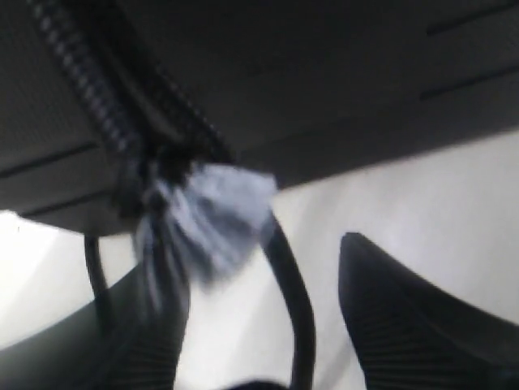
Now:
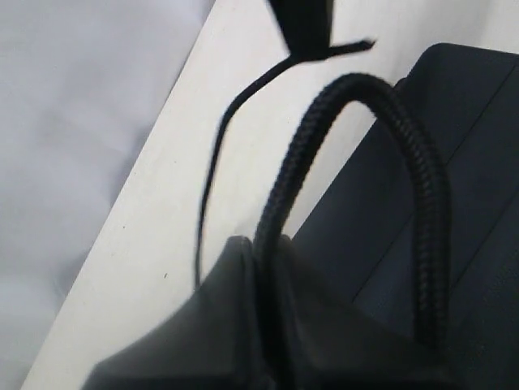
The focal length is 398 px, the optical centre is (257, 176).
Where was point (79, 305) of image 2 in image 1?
out of view
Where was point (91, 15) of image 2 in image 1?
out of view
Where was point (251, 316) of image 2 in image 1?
on the gripper
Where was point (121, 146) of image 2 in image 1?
out of view
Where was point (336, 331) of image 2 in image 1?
on the gripper
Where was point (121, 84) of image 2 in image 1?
out of view
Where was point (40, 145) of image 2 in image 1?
out of view
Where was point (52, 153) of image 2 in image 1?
out of view
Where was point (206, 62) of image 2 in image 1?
out of view
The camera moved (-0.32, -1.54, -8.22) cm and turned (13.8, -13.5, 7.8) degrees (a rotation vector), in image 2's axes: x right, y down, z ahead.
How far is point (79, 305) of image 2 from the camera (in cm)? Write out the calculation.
Match in image 1: out of view, so can't triangulate
Depth by eye ≈ 45.4 cm
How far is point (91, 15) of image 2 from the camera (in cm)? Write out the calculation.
Match in image 1: out of view, so can't triangulate
Depth by eye ≈ 47.0 cm
